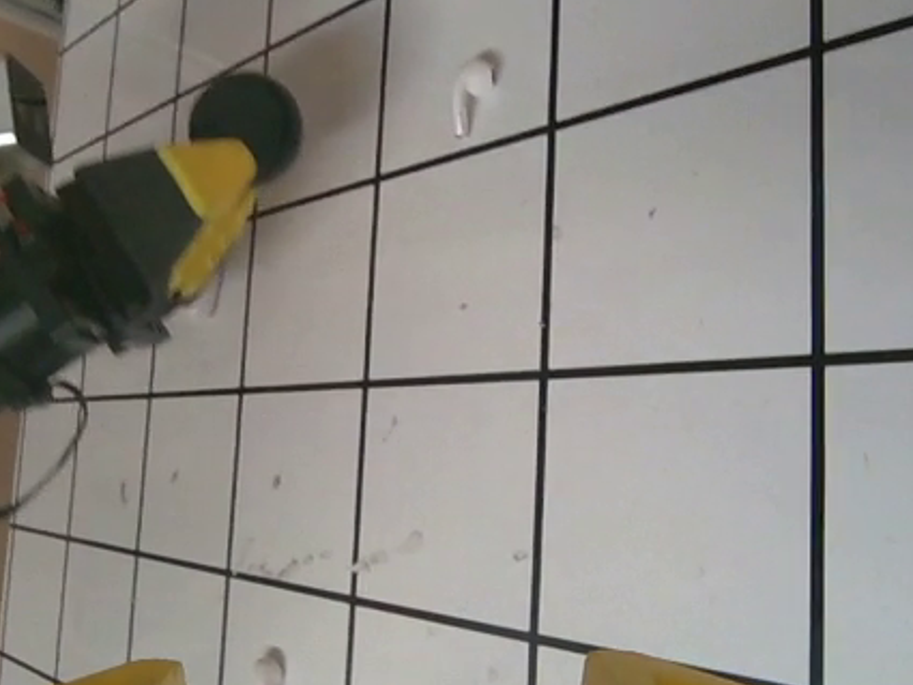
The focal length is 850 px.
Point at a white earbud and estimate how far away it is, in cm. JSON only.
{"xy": [477, 76], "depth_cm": 36.8}
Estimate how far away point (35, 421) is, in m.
0.674
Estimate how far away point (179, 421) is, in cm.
51.6
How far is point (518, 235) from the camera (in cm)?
34.5
